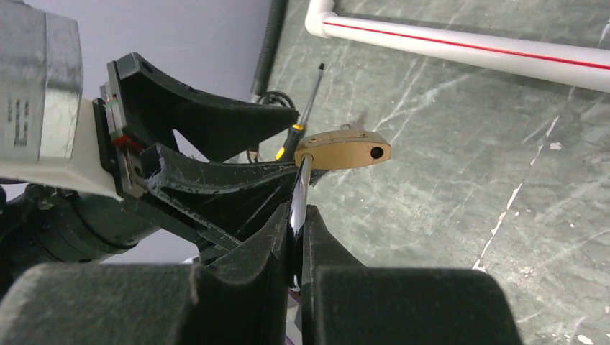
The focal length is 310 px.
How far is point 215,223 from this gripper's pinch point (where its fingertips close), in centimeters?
5.4

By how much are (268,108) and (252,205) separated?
7.2 cm

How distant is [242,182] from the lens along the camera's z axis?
6.73 inches

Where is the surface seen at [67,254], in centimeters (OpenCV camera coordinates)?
(-13.3, 4.5, 16.9)

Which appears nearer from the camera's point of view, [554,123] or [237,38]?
[554,123]

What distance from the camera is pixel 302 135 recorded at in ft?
1.626

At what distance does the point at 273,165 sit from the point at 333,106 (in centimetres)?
26.7

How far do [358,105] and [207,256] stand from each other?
10.81 inches

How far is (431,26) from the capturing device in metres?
0.318

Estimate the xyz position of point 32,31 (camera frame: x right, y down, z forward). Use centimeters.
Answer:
(-8.9, -4.5, 9.9)

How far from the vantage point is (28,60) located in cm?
9.2

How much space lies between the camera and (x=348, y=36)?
385mm

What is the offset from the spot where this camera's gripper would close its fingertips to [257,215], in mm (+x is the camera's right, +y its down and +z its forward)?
(-29, 10, 55)

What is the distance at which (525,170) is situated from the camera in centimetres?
25.3

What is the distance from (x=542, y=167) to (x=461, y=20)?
0.154 meters

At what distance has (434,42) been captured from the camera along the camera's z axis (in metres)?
0.288

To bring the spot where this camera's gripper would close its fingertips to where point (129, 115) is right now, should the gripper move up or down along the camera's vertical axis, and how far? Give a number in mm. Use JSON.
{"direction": "up", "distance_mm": 46}

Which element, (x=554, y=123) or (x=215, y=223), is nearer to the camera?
(x=215, y=223)

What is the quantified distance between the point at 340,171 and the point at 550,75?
0.830ft

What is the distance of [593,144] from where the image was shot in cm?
22.0

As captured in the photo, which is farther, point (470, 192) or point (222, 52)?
point (222, 52)

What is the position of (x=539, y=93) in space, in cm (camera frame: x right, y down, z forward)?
(18.2, -6.2, 24.6)

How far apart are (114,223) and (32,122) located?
84mm

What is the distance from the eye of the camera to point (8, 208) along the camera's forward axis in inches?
6.43

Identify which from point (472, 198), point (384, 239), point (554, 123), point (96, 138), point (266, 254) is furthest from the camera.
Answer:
point (384, 239)

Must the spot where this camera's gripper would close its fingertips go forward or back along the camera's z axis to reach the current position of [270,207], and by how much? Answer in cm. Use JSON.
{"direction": "forward", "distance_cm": 5.9}

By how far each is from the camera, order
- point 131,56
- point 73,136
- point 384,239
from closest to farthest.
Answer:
point 73,136 → point 131,56 → point 384,239
